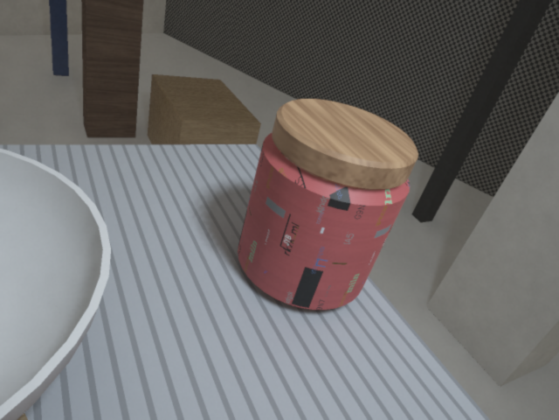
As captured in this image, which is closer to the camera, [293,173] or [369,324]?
[293,173]

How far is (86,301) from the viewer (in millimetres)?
163

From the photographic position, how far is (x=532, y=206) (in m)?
1.069

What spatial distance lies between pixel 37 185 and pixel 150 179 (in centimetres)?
10.6

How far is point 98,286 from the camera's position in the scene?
15.1 centimetres

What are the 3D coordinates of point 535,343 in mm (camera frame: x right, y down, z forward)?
(659, 342, 1088)

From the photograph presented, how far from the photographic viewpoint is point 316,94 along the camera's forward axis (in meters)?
2.700

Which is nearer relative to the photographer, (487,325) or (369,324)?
(369,324)

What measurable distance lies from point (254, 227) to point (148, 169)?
0.430ft

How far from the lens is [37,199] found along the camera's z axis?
205 mm

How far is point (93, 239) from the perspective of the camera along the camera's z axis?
0.180 meters

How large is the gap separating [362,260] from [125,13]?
164.0 centimetres

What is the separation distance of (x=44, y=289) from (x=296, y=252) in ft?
0.379

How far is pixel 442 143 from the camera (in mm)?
2331

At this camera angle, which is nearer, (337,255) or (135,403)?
(135,403)

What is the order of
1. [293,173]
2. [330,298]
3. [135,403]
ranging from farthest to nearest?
[330,298] > [293,173] > [135,403]

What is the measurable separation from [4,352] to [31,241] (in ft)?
0.177

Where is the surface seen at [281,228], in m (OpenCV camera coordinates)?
(0.001, 0.009, 0.210)

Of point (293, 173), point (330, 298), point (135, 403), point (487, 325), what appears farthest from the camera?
point (487, 325)

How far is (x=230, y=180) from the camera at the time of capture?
1.090 ft

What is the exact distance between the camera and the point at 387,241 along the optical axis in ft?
5.460

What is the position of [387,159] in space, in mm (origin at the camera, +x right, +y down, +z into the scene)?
(49, -23, 192)

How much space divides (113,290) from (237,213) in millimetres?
107
